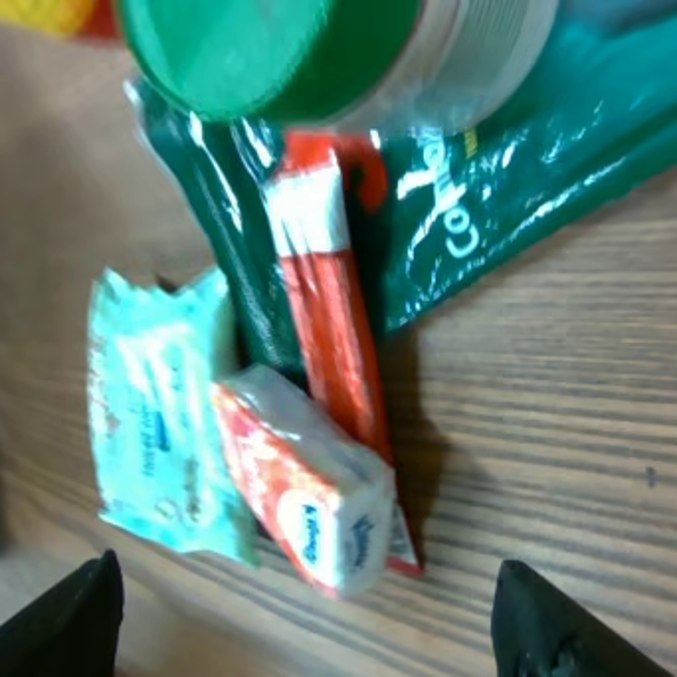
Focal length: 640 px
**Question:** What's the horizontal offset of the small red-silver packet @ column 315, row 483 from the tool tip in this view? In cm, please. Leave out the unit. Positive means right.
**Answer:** 0.2

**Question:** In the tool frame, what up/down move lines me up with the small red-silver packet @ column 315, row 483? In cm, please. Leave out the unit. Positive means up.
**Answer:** -4.4

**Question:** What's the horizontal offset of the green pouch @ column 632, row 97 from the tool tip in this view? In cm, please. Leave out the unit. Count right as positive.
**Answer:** 7.3

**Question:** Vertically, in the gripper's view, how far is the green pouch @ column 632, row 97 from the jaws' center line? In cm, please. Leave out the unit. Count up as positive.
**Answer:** 6.4

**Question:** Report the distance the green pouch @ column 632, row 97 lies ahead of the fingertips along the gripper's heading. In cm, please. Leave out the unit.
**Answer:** 8.4

